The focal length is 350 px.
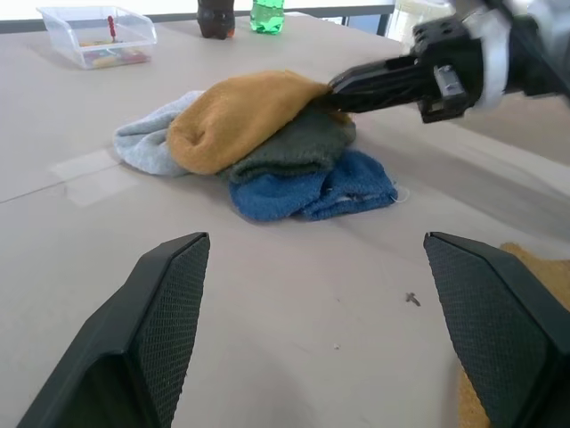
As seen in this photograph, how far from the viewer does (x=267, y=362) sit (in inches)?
5.71

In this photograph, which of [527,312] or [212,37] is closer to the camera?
[527,312]

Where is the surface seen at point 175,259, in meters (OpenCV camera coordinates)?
(-0.025, 0.010, 0.080)

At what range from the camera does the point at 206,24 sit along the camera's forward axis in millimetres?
547

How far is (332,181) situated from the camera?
226 millimetres

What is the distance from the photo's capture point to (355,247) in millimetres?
207

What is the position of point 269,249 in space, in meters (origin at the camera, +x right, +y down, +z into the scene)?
(-0.009, 0.019, 0.199)

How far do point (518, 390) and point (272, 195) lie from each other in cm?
16.8

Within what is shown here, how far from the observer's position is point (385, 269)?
0.637ft

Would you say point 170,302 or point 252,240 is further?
point 252,240

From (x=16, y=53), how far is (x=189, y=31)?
258mm

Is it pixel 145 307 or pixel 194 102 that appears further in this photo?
pixel 194 102

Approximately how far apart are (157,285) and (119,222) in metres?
0.153

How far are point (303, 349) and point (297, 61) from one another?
45.6cm

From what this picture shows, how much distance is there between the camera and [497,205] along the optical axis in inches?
10.10

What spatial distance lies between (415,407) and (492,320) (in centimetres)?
8.4

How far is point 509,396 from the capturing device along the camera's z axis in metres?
0.065

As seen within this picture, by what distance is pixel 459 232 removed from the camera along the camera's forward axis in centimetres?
22.7

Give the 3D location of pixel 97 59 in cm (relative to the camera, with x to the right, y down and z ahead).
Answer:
(-21.7, -18.1, 40.0)

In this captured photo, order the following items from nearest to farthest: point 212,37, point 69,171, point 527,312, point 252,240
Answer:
point 527,312, point 252,240, point 69,171, point 212,37

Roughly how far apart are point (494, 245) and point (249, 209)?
0.156 metres

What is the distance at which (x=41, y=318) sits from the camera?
5.94 inches

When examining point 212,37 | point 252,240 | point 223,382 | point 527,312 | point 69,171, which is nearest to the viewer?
point 527,312
